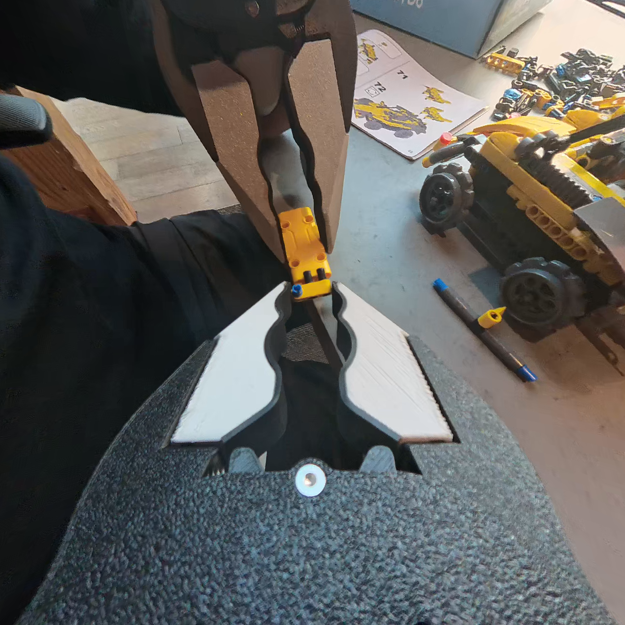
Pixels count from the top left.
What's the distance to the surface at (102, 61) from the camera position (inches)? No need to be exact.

The depth is 8 in.

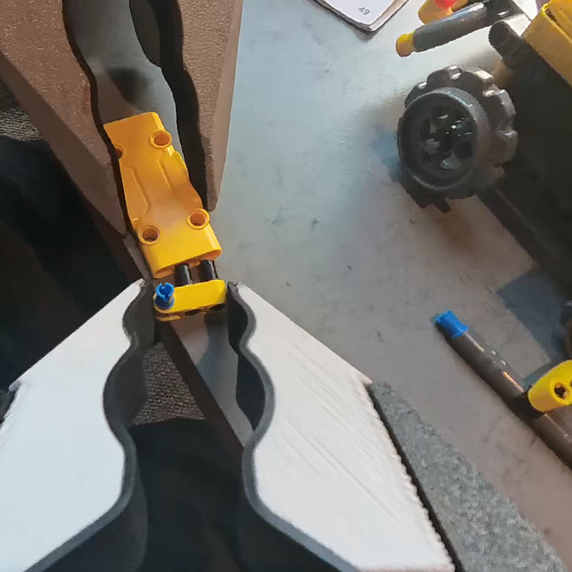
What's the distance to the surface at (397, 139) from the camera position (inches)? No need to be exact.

The depth is 8 in.

